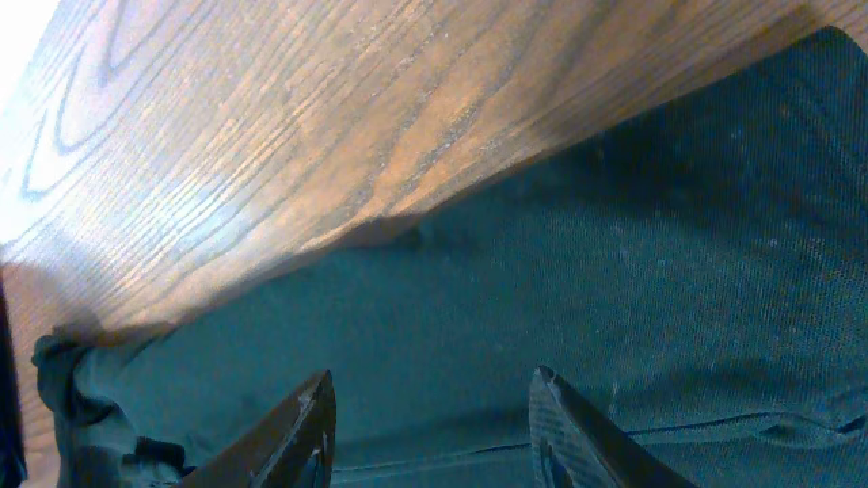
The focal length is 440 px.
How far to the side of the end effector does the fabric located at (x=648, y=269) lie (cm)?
right by 8.3 cm
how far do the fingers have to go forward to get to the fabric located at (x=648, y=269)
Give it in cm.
about 7.7 cm
